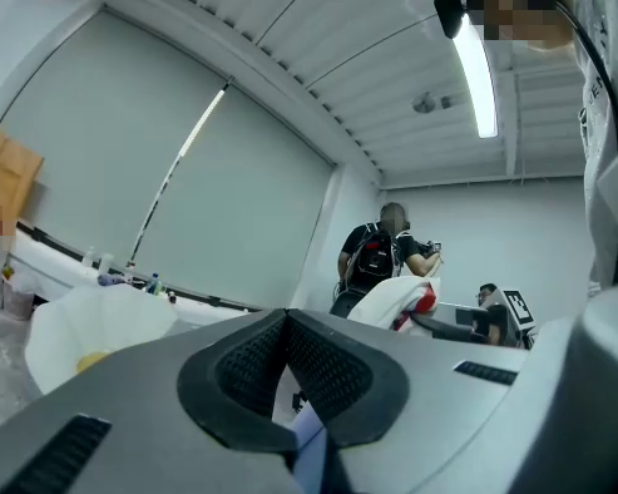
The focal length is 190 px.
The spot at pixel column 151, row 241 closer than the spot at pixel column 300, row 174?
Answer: Yes
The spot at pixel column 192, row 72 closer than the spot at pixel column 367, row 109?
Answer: Yes
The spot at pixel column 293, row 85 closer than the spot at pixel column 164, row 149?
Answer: No
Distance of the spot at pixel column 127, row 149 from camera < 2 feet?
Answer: No
